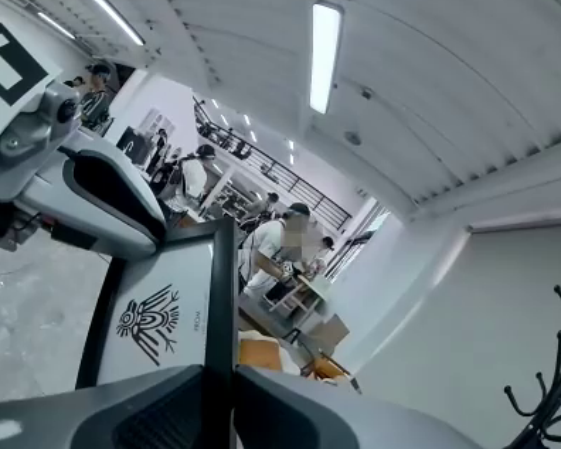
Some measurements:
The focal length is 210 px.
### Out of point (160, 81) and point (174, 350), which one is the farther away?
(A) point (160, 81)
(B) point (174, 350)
(A)

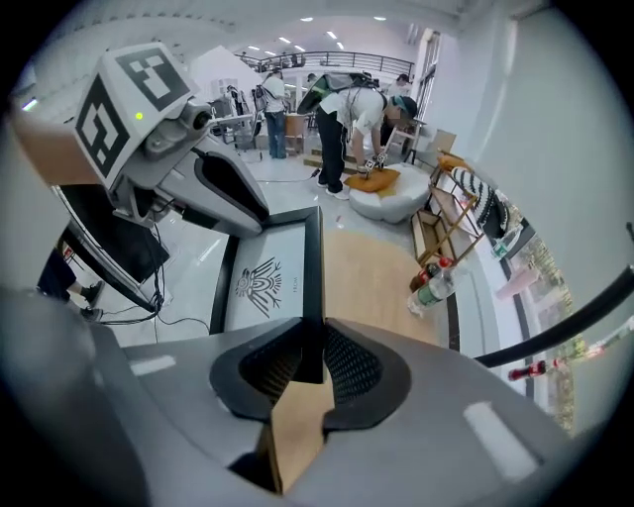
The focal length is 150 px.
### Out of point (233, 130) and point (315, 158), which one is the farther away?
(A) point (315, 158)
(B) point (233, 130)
(B)

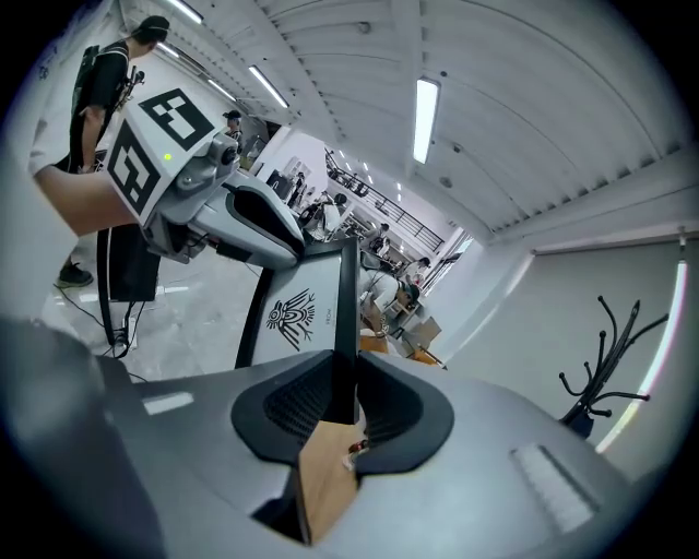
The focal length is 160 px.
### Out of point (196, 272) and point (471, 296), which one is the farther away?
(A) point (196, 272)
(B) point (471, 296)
(B)

